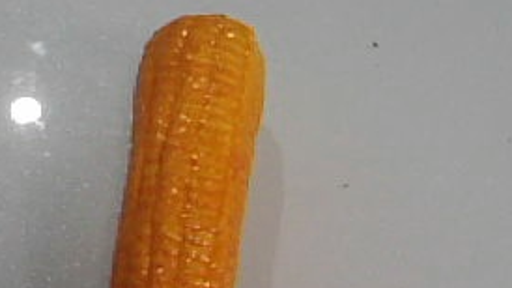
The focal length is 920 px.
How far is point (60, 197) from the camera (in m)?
0.328
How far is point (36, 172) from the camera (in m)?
0.332
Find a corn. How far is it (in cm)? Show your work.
Location: (185, 230)
Opposite edges: (123, 203), (246, 219)
Size in pixels = sqrt((246 - 123)^2 + (219 - 203)^2) = 124 px
True size: about 4.0 cm
Distance = focal length * true size / size in pixels = 920 * 4.0 / 124 = 29.7 cm
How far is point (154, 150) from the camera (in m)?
0.294
